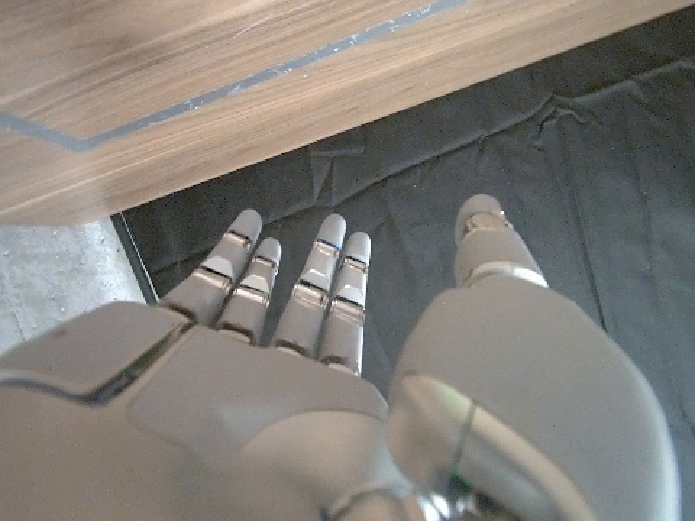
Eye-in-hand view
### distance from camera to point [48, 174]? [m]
0.329 metres

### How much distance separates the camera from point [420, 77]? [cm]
44.2 centimetres

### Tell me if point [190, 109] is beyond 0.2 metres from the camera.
Yes

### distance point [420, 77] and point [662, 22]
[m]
0.434 metres

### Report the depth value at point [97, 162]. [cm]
34.4 centimetres

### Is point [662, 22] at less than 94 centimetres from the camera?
Yes

